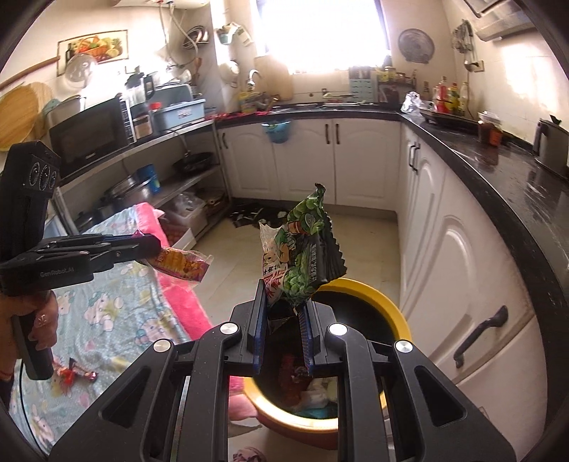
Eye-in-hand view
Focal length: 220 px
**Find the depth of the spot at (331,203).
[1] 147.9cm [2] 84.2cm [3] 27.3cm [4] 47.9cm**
[1]

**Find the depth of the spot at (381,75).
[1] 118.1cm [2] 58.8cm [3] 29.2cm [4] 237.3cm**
[1]

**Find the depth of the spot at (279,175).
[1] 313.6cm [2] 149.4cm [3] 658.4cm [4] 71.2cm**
[2]

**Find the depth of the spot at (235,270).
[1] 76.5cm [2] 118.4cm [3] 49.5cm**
[2]

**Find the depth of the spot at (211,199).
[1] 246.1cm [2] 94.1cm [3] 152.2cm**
[3]

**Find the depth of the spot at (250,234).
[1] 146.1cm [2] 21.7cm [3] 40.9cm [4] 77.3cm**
[1]

